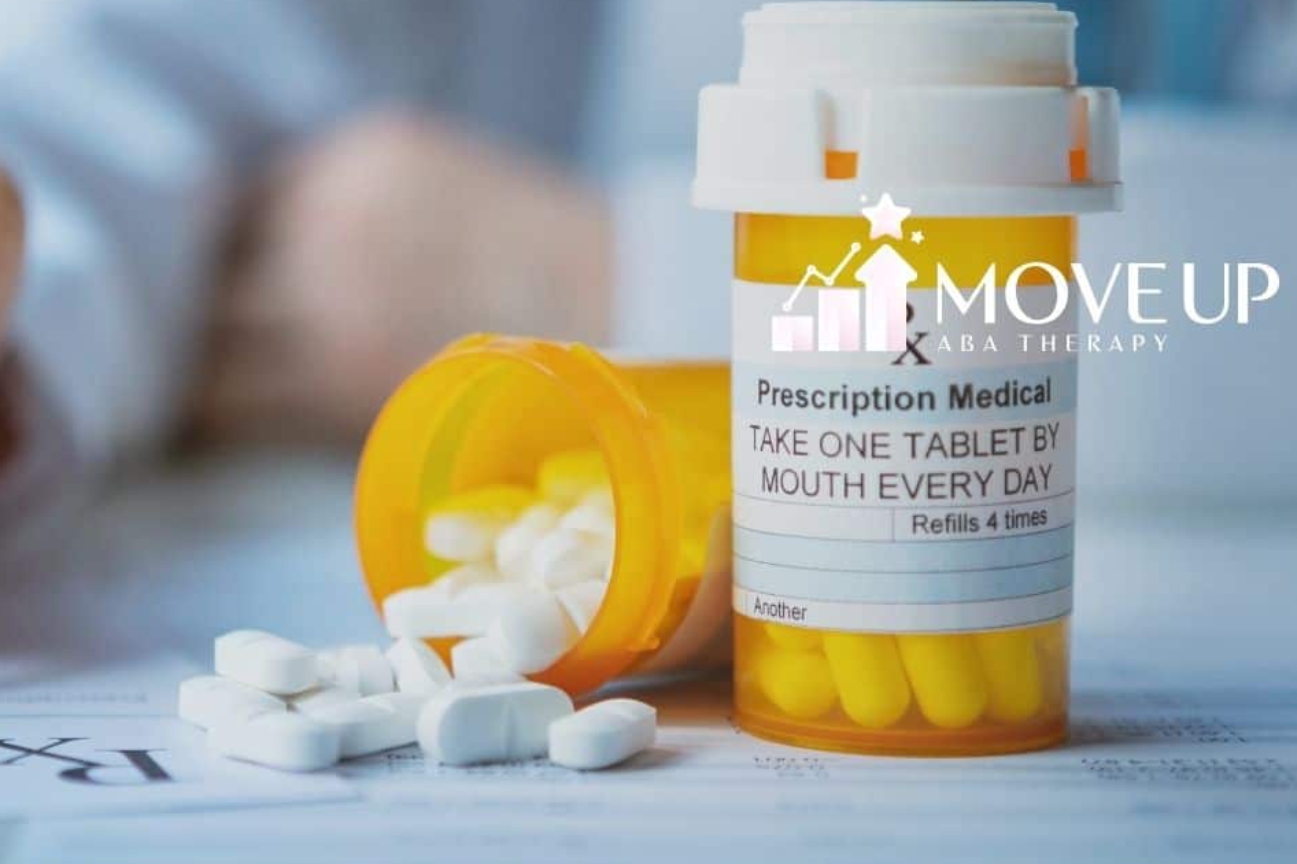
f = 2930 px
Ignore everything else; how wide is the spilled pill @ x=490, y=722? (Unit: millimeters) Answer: 8 millimeters
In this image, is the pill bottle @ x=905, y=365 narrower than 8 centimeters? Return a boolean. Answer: true
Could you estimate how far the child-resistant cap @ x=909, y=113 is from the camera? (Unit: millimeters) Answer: 311 millimeters
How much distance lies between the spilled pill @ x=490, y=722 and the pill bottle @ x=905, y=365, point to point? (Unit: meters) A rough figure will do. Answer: 0.06 meters
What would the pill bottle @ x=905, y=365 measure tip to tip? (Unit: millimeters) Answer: 81 millimeters
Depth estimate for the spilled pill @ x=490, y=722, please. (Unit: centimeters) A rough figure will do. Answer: 32 centimeters
